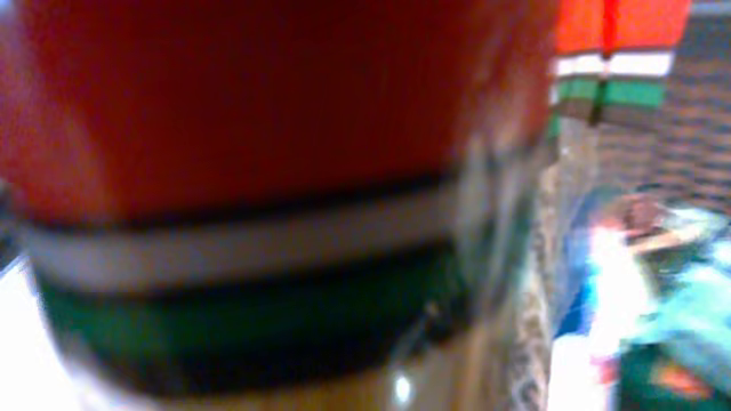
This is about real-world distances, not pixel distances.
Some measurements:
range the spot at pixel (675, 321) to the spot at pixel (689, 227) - 5 inches
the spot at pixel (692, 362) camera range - 13 inches
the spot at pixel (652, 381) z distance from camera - 14 inches
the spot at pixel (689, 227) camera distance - 15 inches
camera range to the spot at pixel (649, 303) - 14 inches
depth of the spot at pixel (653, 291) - 15 inches
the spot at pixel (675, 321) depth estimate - 13 inches
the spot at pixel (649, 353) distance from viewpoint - 14 inches
